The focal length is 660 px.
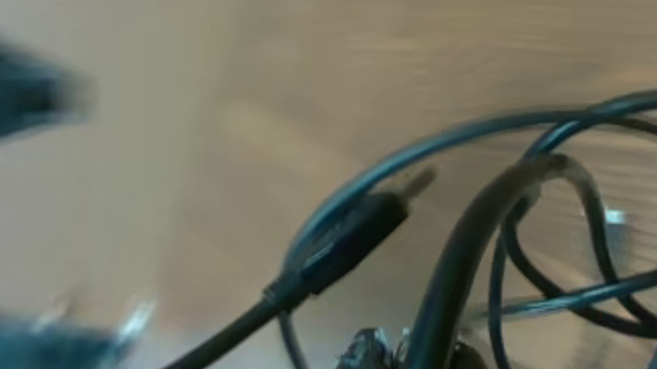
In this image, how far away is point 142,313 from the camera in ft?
3.32

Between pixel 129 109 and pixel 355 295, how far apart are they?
52.8 cm

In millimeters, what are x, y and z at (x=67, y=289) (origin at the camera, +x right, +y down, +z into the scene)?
(-346, 139, 966)

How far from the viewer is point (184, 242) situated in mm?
951

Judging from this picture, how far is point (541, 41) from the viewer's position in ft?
1.40

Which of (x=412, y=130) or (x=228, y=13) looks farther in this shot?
(x=228, y=13)

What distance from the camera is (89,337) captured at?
1.00m

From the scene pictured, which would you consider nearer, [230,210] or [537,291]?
[537,291]

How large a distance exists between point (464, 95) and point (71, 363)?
2.469 feet

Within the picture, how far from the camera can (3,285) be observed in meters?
0.93

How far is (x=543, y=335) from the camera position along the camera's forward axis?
1.175ft

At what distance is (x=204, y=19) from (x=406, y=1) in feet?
1.38

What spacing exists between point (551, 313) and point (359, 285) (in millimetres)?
206

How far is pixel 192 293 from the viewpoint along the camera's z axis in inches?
34.14

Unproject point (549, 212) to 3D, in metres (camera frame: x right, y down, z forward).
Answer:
(0.132, 0.017, 0.377)

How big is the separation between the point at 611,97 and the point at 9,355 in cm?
87.8

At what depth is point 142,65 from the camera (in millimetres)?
929

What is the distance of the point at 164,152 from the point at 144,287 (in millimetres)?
200

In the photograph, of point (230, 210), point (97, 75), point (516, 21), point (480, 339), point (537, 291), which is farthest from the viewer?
point (97, 75)

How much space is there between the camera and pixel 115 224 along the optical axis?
0.97 meters

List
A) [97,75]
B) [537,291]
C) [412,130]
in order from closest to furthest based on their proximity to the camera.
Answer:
[537,291], [412,130], [97,75]

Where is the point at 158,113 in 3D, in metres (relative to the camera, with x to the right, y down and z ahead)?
(-0.230, -0.100, 0.953)

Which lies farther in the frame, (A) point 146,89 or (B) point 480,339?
(A) point 146,89
